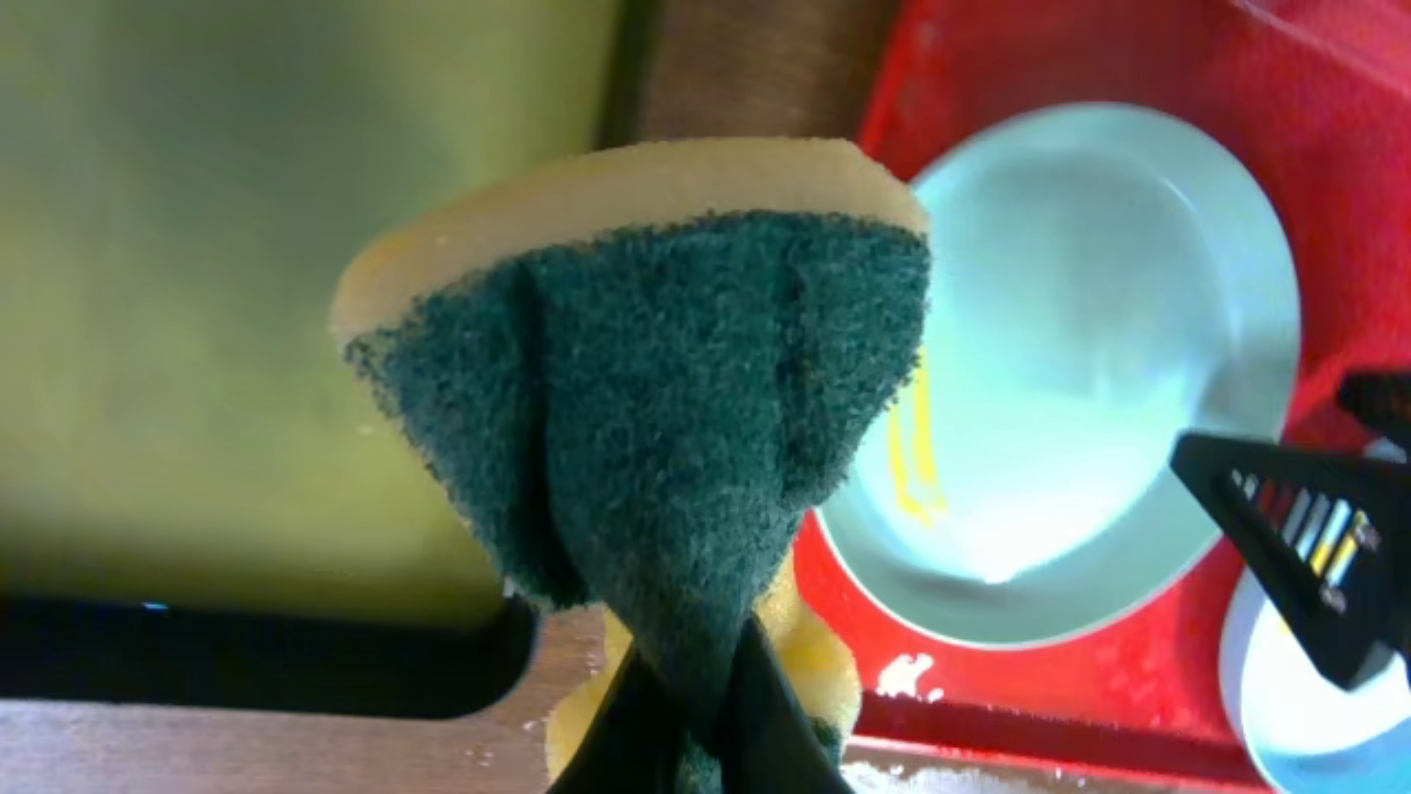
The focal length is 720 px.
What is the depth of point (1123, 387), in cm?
26.7
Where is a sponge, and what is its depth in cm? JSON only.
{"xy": [629, 334], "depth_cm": 6.4}
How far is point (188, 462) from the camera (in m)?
0.204
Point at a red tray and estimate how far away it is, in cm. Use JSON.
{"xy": [1282, 73], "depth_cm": 24.9}
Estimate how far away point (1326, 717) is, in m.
0.335
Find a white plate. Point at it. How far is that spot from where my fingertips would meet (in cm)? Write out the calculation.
Where the fingertips would meet: at (700, 651), depth ≈ 9.5 cm
White plate: at (1017, 521), depth ≈ 27.3 cm
Ahead = object depth - fingertip depth = 27.3 - 9.5 = 17.8 cm
Right of the fingertips ≈ 11.9 cm
Down from the fingertips ≈ 1.3 cm
Total distance = √(ahead² + right² + down²) = √(17.8² + 11.9² + 1.3²) = 21.5 cm
